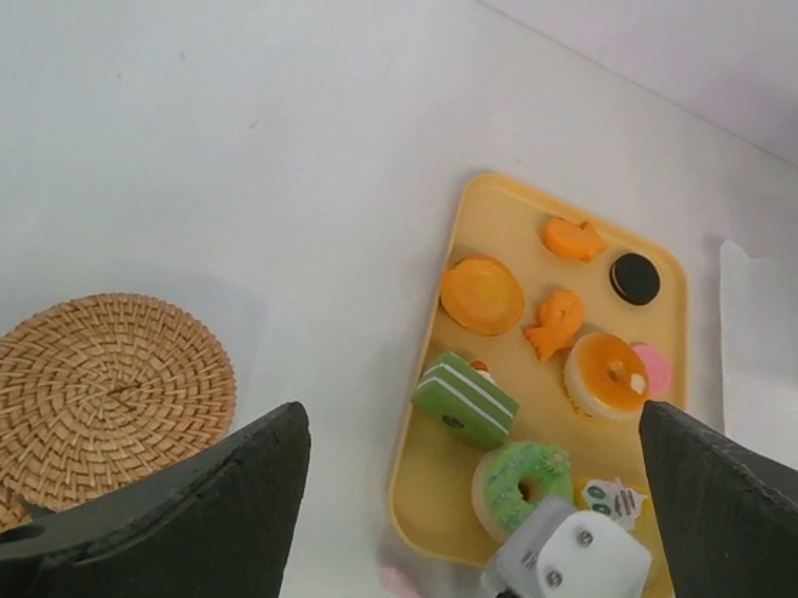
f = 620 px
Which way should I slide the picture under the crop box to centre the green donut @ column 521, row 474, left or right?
left
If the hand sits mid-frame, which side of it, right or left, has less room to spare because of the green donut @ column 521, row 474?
right
